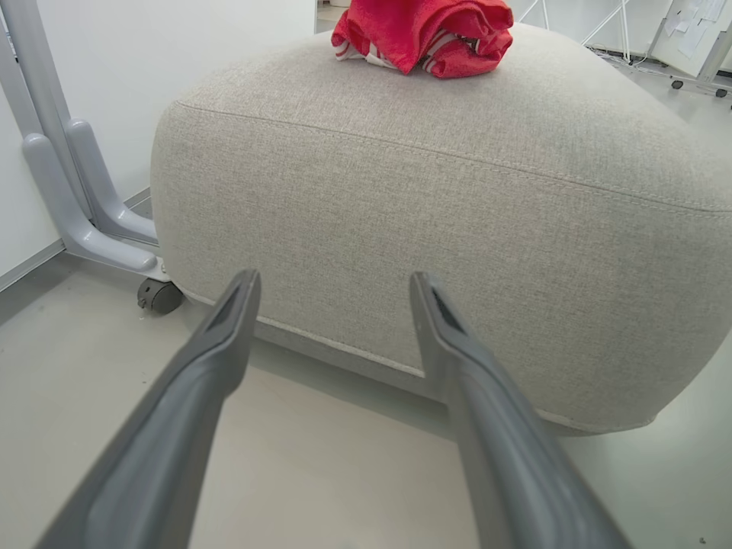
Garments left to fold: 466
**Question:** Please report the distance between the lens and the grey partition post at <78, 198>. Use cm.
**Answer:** 49 centimetres

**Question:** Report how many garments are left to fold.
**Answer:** There are 466 garments left to fold.

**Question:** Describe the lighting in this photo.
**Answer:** Bright, even indoor lighting.

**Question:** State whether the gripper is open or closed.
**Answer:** The gripper is open.

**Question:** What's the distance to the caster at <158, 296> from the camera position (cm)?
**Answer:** 49 centimetres

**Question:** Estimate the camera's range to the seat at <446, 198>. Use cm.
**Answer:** 28 centimetres

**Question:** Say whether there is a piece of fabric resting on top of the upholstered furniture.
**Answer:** Yes, a piece of fabric is resting on top of it.

